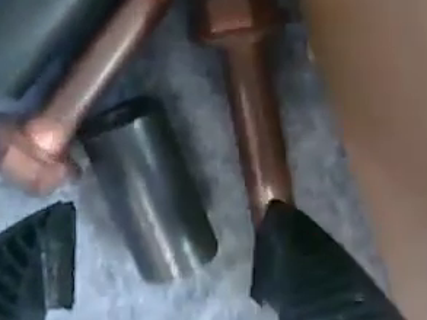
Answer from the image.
farther target (the cardboard box at (363,35), the dark sleeve at (149,188)): dark sleeve
the dark sleeve at (149,188) aperture needed (cm): 1.8
the dark sleeve at (149,188) tip-to-tip length (cm): 3.6
